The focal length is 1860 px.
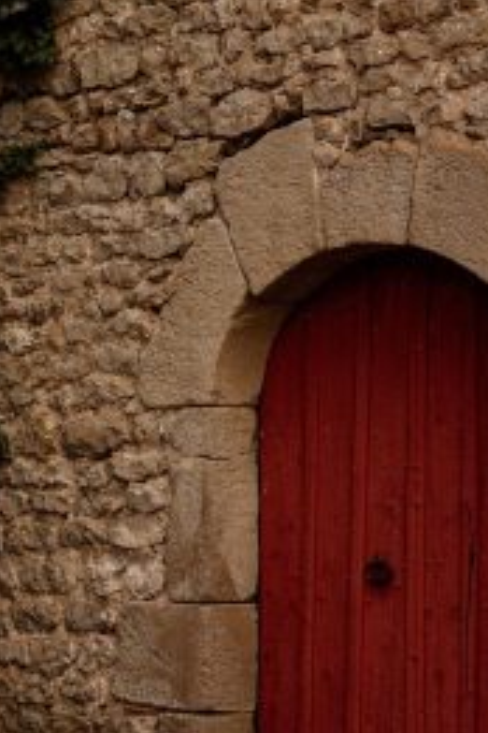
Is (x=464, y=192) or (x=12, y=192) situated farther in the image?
(x=12, y=192)

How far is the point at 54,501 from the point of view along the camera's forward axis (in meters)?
6.24

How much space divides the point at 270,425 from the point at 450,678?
101 centimetres

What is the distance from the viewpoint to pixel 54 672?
6206 millimetres

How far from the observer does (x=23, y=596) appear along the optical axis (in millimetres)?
6322

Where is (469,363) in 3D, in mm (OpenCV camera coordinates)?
(651, -8, 5325)

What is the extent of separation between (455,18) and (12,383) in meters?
2.13

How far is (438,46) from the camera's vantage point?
521 centimetres

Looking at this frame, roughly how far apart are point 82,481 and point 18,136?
48.8 inches

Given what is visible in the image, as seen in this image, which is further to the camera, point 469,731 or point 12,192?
point 12,192

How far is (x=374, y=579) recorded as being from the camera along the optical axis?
552 centimetres

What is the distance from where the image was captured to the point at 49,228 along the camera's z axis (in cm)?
633

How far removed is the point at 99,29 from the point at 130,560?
1761 millimetres

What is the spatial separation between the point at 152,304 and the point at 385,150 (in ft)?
3.42

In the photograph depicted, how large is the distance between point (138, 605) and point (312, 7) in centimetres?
195

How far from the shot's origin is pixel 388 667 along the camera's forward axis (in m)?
5.49

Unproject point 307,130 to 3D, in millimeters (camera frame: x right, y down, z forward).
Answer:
(188, -704, 5534)

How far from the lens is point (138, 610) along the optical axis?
594 centimetres

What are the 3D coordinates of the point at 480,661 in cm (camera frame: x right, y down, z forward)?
(67, 84, 527)

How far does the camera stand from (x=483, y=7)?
16.8ft
